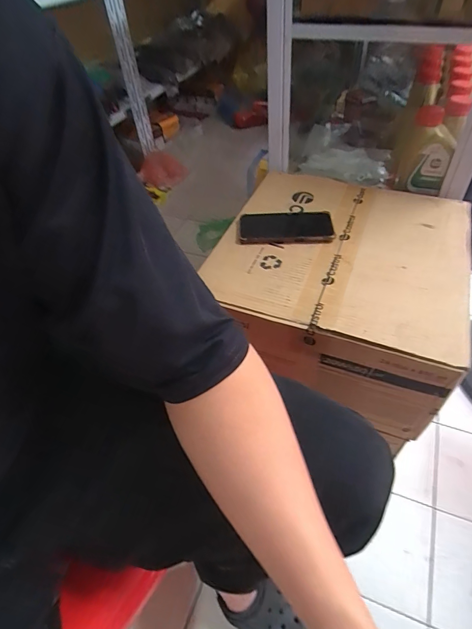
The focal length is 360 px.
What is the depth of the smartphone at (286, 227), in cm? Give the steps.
Edge pixels: (237, 230), (334, 227)
Physical size across the view ≈ 17.0 cm
Size in the image = √((334 − 237)² + (230 − 227)²) = 97 px
Depth = focal length × physical size / size in the image = 360 × 17.0 / 97 = 63.1 cm
